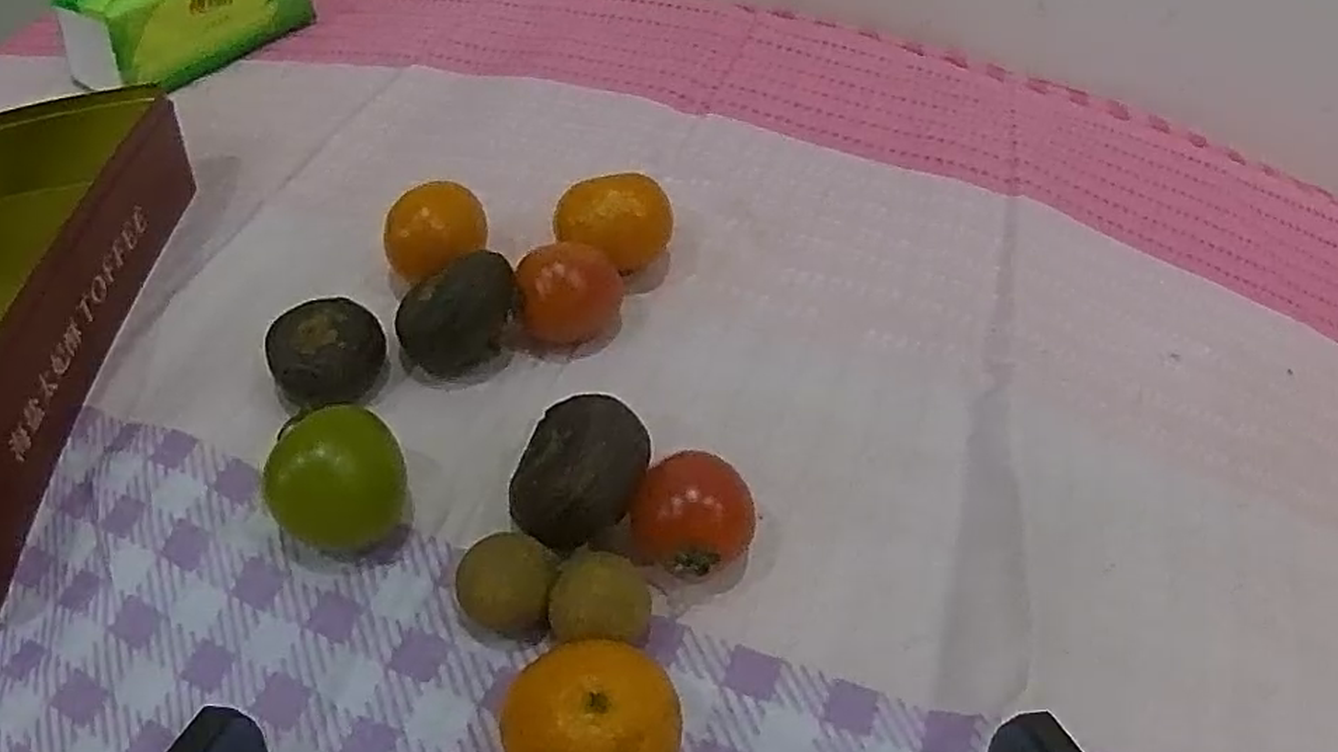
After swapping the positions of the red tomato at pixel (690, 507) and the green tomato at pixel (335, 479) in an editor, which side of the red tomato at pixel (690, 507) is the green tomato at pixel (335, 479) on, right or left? right
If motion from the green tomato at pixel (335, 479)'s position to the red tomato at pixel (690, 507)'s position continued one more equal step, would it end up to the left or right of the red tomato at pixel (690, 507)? right
